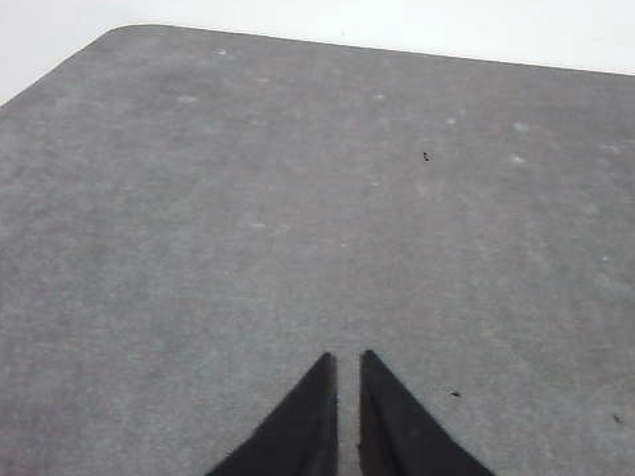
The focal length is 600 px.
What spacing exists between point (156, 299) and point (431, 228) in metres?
0.178

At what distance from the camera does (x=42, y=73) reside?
29.06 inches

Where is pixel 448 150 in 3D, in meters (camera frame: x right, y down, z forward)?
(0.108, -0.072, 0.490)

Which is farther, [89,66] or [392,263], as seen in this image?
[89,66]

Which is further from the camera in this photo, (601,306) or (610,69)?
(610,69)

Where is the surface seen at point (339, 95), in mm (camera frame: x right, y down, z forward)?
(22, -138, 575)

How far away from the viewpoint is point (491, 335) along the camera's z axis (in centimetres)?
30.8

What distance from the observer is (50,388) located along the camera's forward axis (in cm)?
26.5

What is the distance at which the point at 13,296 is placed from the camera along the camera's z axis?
0.312 meters

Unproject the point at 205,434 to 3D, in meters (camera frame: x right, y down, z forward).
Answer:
(-0.046, 0.080, 0.250)

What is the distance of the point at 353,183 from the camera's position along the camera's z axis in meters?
0.431

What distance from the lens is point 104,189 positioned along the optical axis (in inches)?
15.85

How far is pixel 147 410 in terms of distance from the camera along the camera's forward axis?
25.9 centimetres

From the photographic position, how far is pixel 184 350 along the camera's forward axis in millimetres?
288

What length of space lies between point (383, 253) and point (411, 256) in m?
0.017

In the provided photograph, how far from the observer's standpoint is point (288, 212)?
393mm

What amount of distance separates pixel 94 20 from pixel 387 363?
23.35 inches

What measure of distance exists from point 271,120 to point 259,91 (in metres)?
0.067

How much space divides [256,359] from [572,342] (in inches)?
6.41

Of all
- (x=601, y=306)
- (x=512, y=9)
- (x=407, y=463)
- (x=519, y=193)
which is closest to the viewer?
(x=407, y=463)

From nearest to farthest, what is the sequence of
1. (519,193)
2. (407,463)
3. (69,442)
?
(407,463) < (69,442) < (519,193)

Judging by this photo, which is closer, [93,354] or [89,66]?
[93,354]

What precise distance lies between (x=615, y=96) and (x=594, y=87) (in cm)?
2.8
